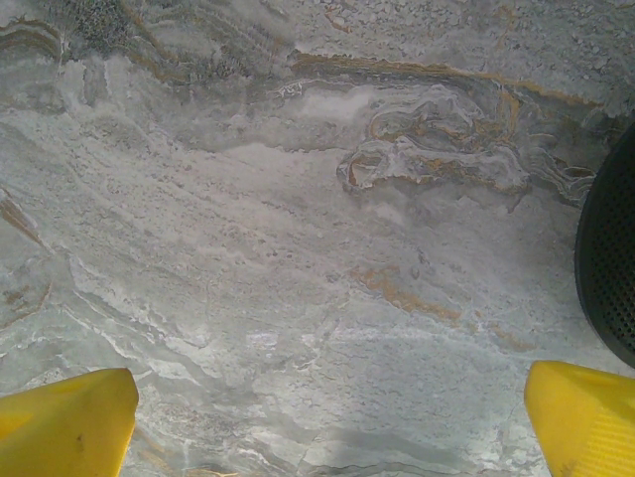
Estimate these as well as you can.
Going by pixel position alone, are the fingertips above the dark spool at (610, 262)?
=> no
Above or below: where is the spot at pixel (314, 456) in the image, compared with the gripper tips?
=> below
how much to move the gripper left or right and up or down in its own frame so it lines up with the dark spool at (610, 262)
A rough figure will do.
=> 16cm right / 4cm down
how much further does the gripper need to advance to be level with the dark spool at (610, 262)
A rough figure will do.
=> 13cm
